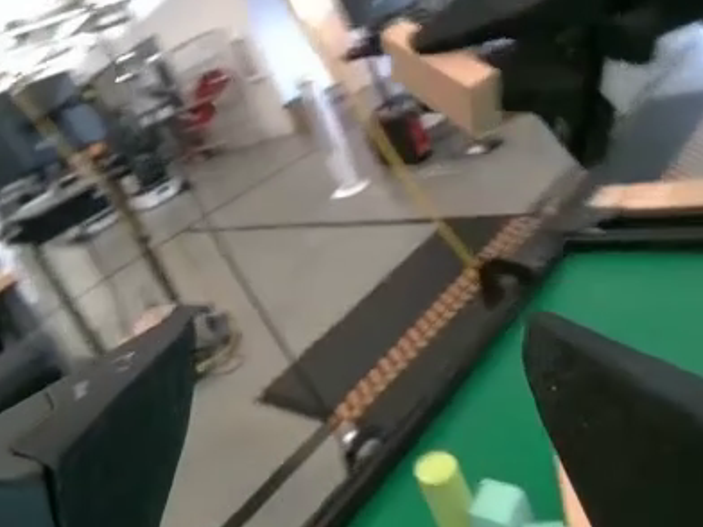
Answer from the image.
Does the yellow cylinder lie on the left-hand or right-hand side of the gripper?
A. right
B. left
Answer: A.
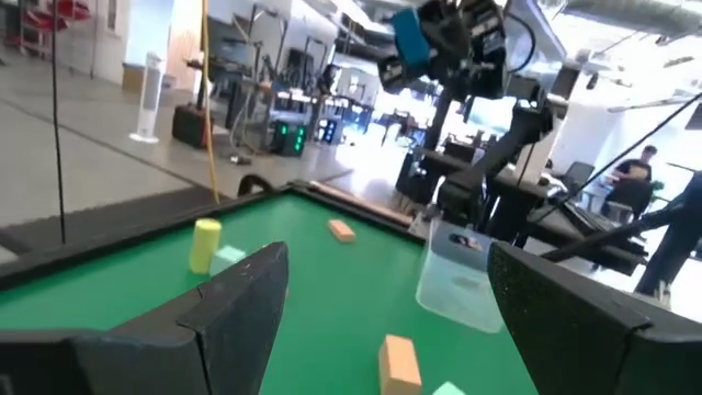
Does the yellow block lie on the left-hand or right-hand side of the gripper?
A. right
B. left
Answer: B.
